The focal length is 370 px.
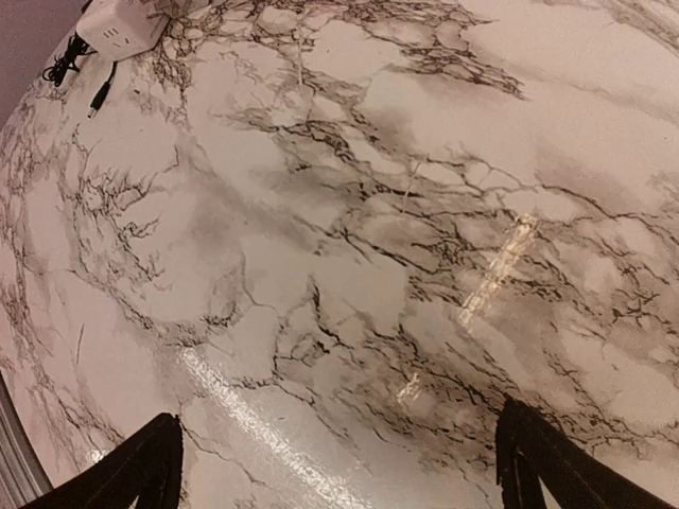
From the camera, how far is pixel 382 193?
0.159 m

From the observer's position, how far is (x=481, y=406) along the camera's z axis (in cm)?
12.5

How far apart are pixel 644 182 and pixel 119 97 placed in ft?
1.157

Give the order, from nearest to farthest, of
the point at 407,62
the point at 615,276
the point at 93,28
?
the point at 615,276 → the point at 407,62 → the point at 93,28

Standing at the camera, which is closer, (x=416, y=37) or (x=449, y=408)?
(x=449, y=408)

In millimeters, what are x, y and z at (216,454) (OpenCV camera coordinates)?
(-55, 97, 152)

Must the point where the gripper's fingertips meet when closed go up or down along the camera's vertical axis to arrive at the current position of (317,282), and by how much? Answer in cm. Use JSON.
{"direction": "up", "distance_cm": 3.9}

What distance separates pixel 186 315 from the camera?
0.572 feet

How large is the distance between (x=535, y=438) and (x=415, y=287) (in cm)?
8.1

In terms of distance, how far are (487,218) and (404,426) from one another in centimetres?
9.1

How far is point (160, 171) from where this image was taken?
0.674 ft

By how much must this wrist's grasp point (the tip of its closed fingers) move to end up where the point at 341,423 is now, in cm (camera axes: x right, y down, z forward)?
(0.3, 1.9, 4.6)

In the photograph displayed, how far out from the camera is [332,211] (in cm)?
16.4

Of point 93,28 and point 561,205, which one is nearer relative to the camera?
point 561,205

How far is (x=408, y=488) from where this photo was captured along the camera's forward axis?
0.125 meters

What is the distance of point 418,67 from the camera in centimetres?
16.9

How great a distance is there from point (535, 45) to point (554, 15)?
3.3 cm

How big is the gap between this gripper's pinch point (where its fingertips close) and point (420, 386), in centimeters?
5.3

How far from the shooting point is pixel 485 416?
0.124 metres

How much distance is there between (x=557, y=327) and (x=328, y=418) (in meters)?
0.100

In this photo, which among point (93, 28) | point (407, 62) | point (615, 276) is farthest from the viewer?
point (93, 28)

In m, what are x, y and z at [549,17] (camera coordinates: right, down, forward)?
(0.125, -0.134, 0.154)

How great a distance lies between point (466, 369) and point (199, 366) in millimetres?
122

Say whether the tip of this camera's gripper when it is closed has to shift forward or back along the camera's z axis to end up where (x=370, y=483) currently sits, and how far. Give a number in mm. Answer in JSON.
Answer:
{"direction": "forward", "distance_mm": 36}

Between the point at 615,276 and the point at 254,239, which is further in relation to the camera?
the point at 254,239

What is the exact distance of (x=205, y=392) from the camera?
6.34 inches

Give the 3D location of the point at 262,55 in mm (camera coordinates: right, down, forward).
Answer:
(-43, -122, 204)
